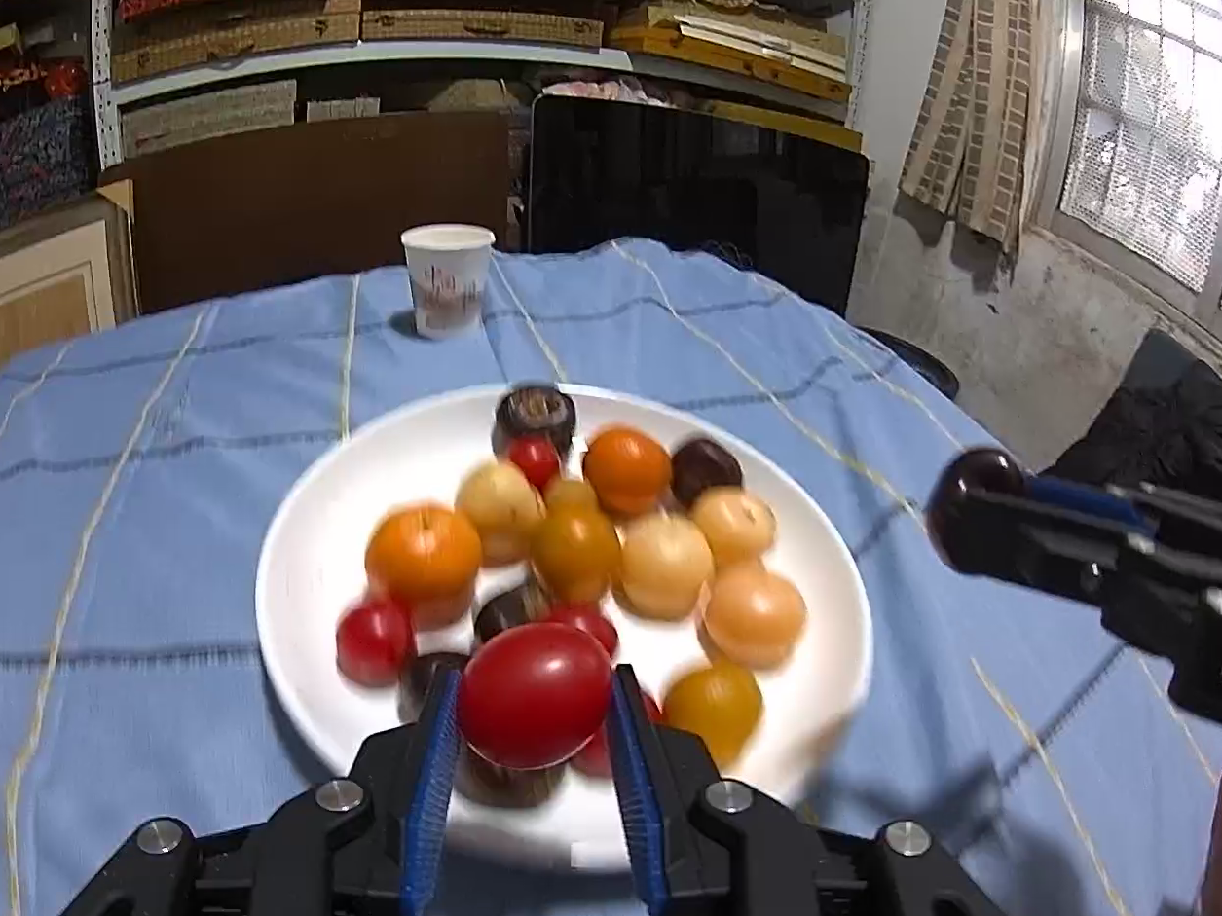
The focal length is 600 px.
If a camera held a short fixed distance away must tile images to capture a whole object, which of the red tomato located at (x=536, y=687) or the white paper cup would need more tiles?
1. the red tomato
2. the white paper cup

2. the white paper cup

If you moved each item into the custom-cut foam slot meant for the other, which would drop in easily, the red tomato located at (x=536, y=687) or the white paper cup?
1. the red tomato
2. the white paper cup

1. the red tomato

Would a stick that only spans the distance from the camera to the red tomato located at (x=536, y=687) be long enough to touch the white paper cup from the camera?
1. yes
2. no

2. no

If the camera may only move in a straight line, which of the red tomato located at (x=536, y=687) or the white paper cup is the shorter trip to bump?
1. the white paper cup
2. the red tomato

2. the red tomato

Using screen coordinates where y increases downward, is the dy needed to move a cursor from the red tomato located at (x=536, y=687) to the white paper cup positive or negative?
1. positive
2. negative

2. negative

